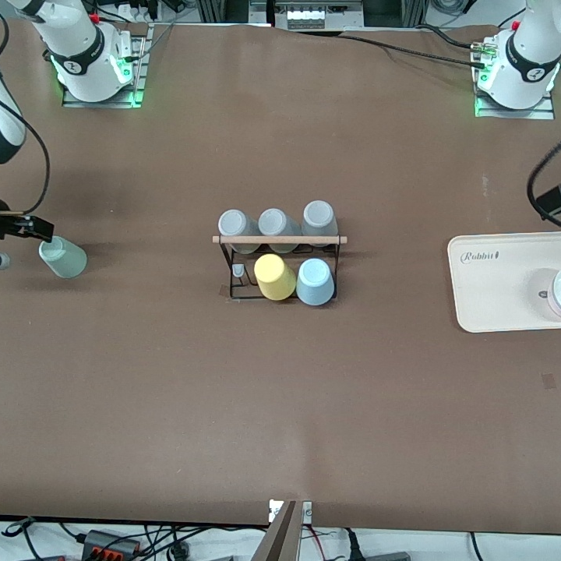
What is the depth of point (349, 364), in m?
1.063
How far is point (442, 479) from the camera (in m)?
0.989
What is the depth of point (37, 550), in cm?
95.1
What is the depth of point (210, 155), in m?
1.226
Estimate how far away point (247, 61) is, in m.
1.299
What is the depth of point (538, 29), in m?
1.052
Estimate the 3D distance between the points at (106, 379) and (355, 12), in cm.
193.8
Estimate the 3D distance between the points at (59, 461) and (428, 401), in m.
0.741
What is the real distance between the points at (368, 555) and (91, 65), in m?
1.208
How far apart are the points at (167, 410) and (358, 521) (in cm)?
43.3
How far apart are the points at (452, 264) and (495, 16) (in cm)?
167.9
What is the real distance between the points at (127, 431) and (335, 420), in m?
0.417
